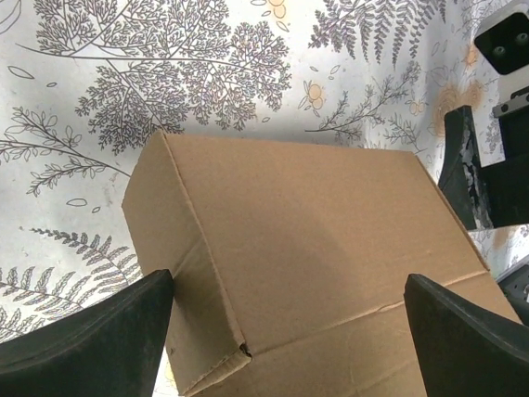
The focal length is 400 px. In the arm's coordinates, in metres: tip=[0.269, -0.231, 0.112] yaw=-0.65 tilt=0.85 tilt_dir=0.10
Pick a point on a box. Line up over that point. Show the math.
Box: at (291, 229)
Where the gripper would land: (292, 277)
Gap right in the image ≈ 0.011 m
Gap up in the image ≈ 0.012 m
Image right, in the arm's axes = (cos(yaw), sin(yaw)) = (cos(-0.65), sin(-0.65)) = (0.796, -0.605)
Image up, in the arm's axes = (-sin(yaw), cos(yaw)) = (0.605, 0.796)
Move = gap right × image right + gap up × image up = 0.011 × (0.796, -0.605) + 0.012 × (0.605, 0.796) = (0.016, 0.003) m
Goal = tip + move = (0.269, -0.231) + (0.016, 0.003) = (0.285, -0.228) m
Distance to move = √(0.016² + 0.003²) = 0.016 m
Lined up before the move (within 0.02 m)? 0.016 < 0.02, so yes
